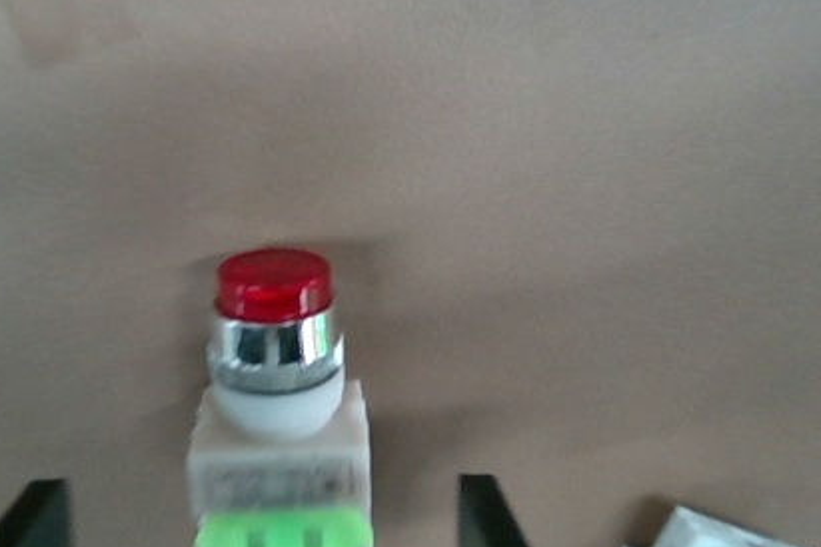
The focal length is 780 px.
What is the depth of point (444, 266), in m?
0.172
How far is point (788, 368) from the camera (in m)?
0.180
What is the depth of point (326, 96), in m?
0.161
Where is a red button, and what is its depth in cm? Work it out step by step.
Location: (276, 284)
Opposite edges: (218, 285), (330, 285)
Size in pixels = 330 − 218 = 112 px
Real size ≈ 2.2 cm
Depth = focal length × real size / size in pixels = 780 × 2.2 / 112 = 15.3 cm
